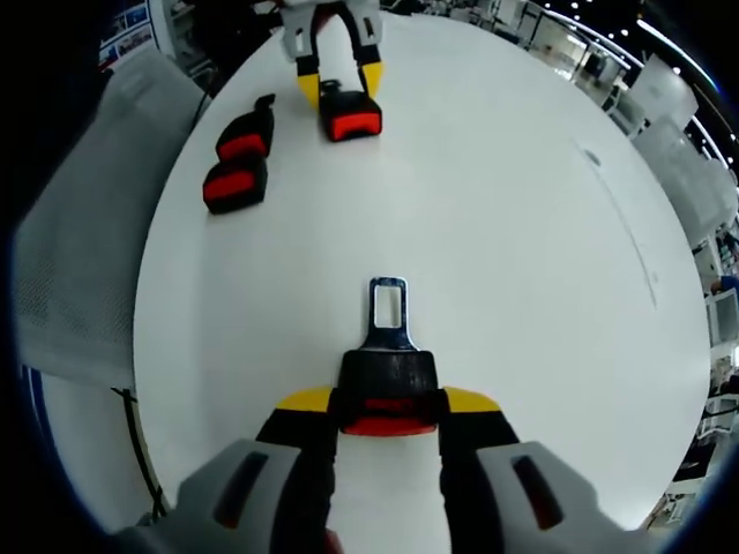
Calculate the distance from the spot at column 298, row 176 to the spot at column 213, row 214.
a) 3.8 centimeters b) 1.8 centimeters c) 16.4 centimeters d) 7.9 centimeters
d) 7.9 centimeters

Need depth of the spot at column 568, row 182 from the camera.
a) 37.7 centimeters b) 20.8 centimeters
b) 20.8 centimeters

quick q: the spot at column 401, row 231 under 33 centimeters from the cam?
a) Yes b) No
a) Yes

I'd like the distance from the camera to the spot at column 371, row 206.
a) 17.2 centimeters b) 8.4 centimeters
a) 17.2 centimeters

